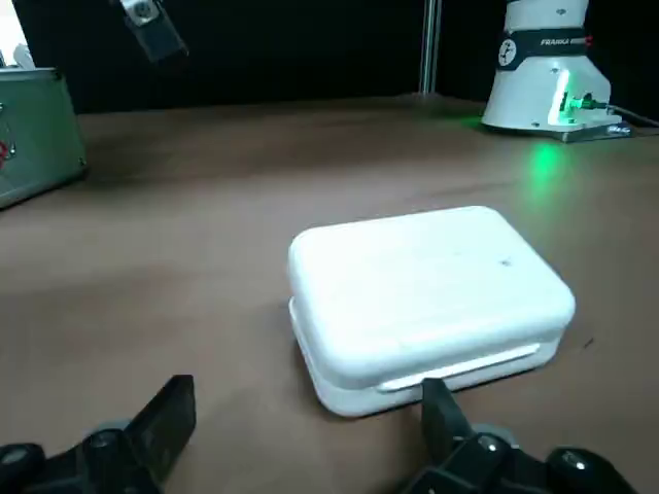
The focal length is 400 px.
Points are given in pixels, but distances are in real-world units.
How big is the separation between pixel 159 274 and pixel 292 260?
13.1 cm

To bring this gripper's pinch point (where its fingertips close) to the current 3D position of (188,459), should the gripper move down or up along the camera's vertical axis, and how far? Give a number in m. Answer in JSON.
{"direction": "down", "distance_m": 0.022}

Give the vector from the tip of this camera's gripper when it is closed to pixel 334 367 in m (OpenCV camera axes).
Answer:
(0.009, -0.011, -0.020)

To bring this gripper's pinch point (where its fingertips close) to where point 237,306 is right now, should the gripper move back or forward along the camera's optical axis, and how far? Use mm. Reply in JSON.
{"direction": "forward", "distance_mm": 69}

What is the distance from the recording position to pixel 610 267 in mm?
252

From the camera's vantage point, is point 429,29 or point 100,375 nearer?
point 100,375

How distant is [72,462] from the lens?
0.302ft

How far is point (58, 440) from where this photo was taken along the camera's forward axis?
0.148 meters

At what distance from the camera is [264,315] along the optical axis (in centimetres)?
21.6

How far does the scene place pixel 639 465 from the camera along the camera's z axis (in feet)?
0.436

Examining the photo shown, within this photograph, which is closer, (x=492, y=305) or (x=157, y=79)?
(x=492, y=305)

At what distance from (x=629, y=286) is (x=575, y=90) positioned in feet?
1.584

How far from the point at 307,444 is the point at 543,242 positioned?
229 millimetres

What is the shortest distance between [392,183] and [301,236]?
0.872 ft

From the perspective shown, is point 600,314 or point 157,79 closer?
point 600,314

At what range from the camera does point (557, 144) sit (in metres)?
0.574

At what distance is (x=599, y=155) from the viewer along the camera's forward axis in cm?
51.3

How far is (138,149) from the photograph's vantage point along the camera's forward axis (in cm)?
61.2

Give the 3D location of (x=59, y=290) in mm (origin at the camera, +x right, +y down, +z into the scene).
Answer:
(-168, 24, 244)

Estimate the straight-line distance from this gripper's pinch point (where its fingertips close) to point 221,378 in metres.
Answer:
0.044

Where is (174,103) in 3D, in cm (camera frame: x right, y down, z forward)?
(-43.8, -41.8, 111.0)

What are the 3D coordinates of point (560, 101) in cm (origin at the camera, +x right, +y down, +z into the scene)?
(34.0, -22.4, 58.6)

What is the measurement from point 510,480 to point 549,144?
1.955ft

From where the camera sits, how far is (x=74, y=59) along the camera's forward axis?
1014 mm

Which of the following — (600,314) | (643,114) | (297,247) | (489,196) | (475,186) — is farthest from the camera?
(643,114)

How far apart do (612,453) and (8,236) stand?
413 millimetres

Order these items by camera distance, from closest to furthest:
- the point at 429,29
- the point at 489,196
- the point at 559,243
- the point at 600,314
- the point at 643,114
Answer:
the point at 600,314 → the point at 559,243 → the point at 489,196 → the point at 643,114 → the point at 429,29
